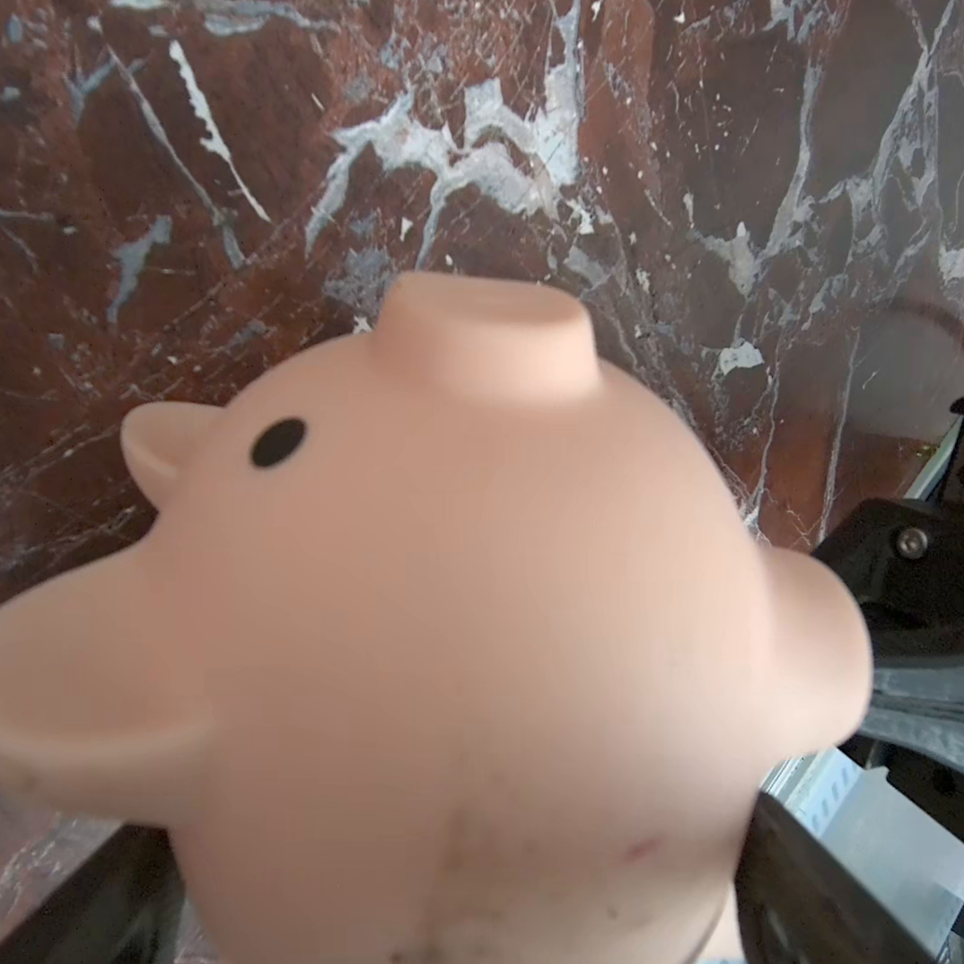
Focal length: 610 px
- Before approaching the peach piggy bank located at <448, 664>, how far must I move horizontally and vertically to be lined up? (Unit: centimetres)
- 0.1 cm left / 4.4 cm up
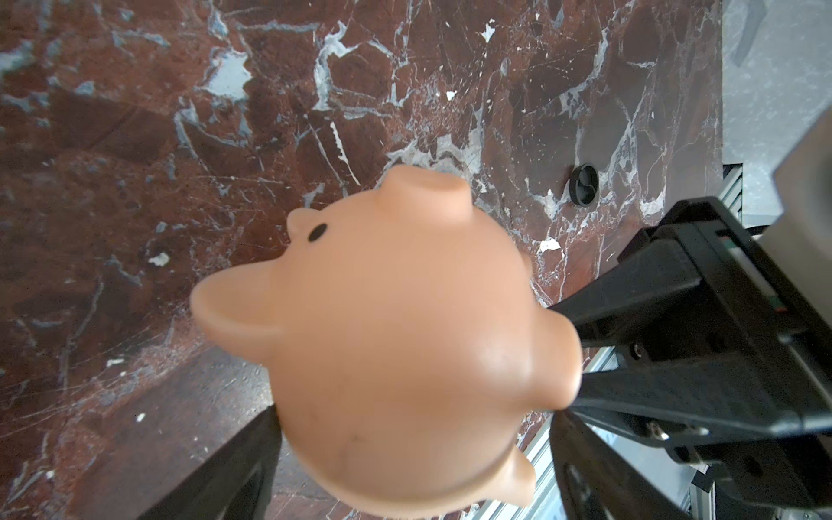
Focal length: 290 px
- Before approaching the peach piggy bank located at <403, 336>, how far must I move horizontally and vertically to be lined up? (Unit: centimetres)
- 0.3 cm left / 3.8 cm up
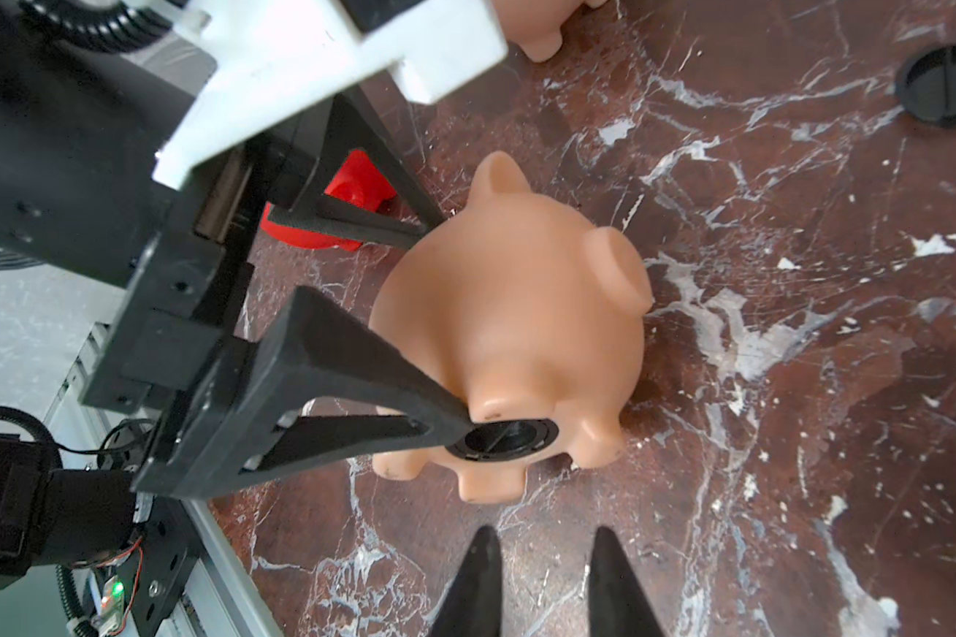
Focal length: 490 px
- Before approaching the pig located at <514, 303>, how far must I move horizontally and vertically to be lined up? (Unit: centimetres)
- 1.0 cm left / 0.0 cm up
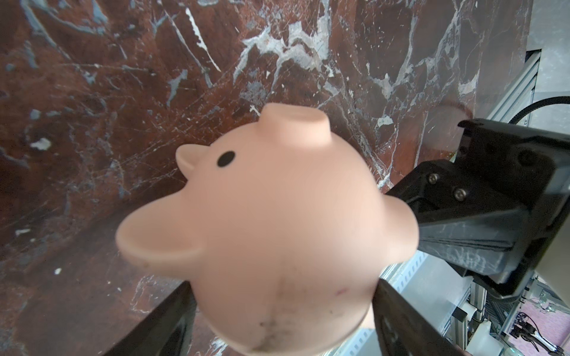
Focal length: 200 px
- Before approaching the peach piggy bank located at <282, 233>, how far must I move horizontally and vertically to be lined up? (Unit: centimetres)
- 0.1 cm left / 4.6 cm up
